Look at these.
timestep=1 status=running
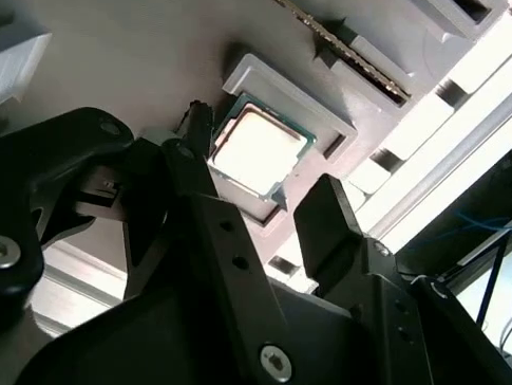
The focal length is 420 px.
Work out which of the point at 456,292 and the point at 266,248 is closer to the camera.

point at 266,248

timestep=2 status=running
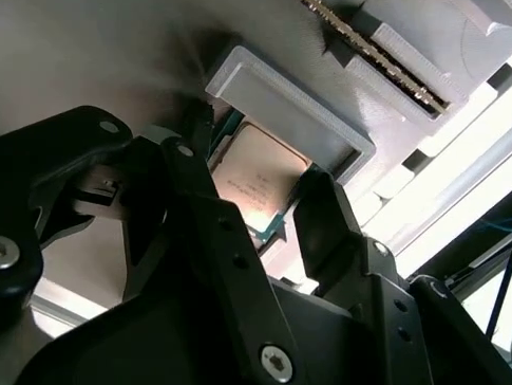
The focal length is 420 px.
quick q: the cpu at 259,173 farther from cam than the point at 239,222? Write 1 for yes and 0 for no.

1

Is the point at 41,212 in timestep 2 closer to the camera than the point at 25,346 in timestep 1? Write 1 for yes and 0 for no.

0

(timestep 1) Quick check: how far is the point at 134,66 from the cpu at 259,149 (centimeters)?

6.2

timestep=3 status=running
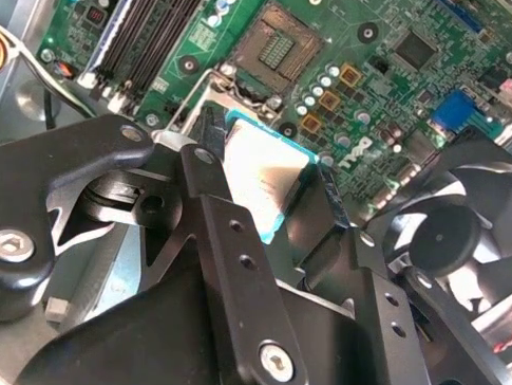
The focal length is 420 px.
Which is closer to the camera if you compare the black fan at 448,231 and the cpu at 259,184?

cpu

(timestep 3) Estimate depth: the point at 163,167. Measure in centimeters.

11.1

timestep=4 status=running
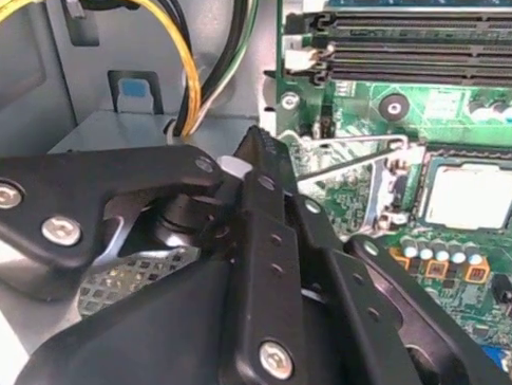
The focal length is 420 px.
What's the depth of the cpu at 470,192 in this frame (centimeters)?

18.6

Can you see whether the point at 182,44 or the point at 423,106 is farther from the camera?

point at 423,106

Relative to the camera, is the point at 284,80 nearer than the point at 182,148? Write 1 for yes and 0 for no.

0

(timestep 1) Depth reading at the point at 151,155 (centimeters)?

11.5

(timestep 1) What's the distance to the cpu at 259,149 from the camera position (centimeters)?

17.6

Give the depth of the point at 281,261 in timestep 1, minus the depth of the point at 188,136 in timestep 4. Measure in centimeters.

5.1

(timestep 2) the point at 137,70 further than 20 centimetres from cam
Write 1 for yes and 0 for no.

0

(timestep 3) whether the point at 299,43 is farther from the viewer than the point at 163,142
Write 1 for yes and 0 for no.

1

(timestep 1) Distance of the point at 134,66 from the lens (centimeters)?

16.9

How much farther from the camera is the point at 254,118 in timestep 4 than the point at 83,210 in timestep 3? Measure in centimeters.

9.8

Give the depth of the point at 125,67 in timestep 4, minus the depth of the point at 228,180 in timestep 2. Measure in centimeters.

4.4

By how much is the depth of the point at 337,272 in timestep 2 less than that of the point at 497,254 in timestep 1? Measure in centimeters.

98.2

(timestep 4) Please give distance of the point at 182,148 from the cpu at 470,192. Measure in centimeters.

13.4

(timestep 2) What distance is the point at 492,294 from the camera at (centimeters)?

117.7

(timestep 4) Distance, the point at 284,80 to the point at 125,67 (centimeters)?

7.8

